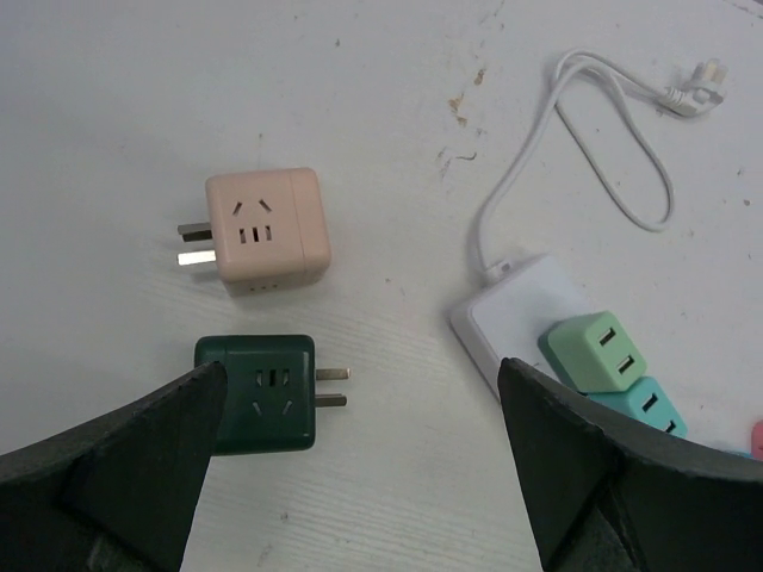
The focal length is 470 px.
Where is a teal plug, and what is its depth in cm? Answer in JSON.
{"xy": [651, 405], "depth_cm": 26.5}
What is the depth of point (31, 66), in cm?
27.2
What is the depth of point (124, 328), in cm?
26.1
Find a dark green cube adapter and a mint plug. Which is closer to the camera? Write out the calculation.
Dark green cube adapter: at (256, 393), depth ≈ 21.9 cm
Mint plug: at (594, 350), depth ≈ 25.8 cm
Compare the depths: 21.9 < 25.8
Answer: dark green cube adapter
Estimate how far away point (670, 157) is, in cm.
37.8
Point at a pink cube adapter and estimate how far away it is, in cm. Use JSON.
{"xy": [266, 228], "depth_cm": 23.4}
